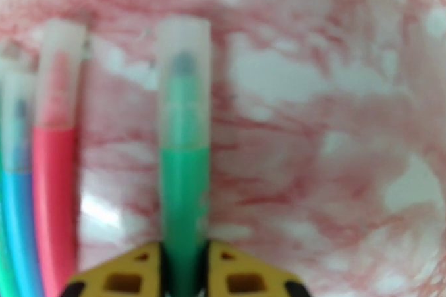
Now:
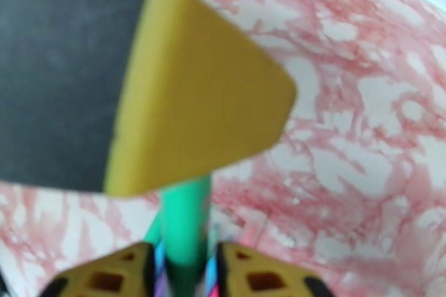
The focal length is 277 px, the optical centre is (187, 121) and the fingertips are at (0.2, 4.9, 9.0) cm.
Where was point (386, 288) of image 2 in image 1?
[404, 157]
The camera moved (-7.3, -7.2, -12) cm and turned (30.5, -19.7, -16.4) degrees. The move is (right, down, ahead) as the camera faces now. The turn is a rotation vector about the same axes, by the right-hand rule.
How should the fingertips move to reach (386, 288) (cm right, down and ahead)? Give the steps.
Match in image 1: (404, 157)
Lens distortion: too large to triangulate
Estimated depth: about 15.3 cm
Right of the camera: about 17.8 cm
Down from the camera: about 14.9 cm
From the fingertips = (right, down, depth) - fingertips = (17.8, 14.9, 15.3) - (0.2, 4.9, 9.0) = (17.6, 10.0, 6.3) cm
Is that point where the fingertips would close? no
